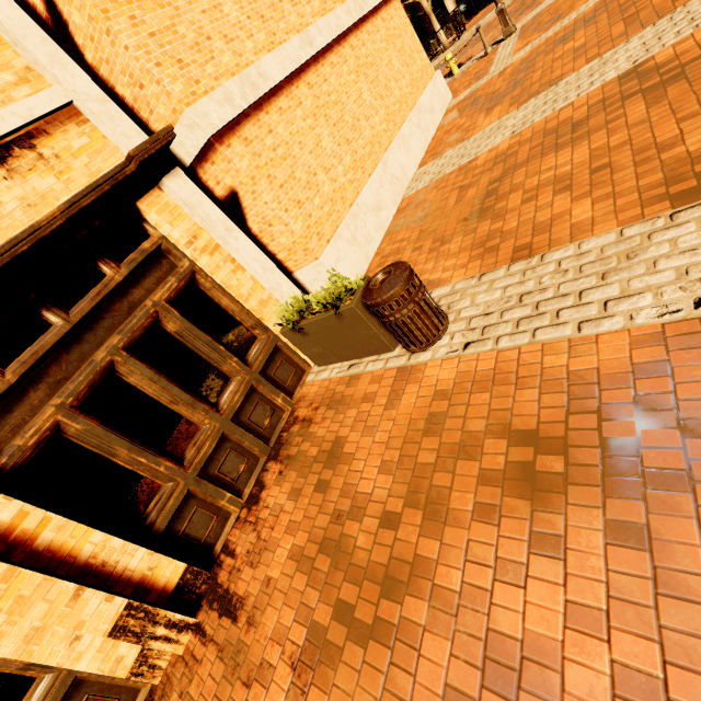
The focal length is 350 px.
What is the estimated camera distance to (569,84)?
6.04 meters

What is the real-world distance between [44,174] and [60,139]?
17.9 inches

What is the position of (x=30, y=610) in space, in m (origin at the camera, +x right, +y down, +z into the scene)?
(-2.53, 2.06, 2.77)

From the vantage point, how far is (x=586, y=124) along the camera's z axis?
4.90 m

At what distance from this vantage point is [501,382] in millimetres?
3057

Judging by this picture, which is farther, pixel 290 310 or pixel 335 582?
pixel 290 310

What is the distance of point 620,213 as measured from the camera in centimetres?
343

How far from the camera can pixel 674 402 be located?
216 centimetres

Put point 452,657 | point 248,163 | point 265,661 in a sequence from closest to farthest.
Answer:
point 452,657
point 265,661
point 248,163

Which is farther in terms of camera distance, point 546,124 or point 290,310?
point 546,124

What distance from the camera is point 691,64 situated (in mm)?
4227

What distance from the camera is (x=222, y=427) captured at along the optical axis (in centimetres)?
439

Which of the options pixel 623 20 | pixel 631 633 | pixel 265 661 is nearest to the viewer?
pixel 631 633

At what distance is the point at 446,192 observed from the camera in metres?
6.57

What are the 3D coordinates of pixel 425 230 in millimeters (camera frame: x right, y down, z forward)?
(1301, -2080, 6078)

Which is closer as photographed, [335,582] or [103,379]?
[335,582]

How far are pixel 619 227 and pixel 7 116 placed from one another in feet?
19.1

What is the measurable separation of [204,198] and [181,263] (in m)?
0.86

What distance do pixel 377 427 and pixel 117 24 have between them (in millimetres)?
5678

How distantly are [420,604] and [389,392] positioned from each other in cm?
201

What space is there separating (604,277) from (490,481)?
2029 millimetres

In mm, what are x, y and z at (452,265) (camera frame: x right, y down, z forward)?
(1397, -1158, 4781)

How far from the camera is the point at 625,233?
319cm
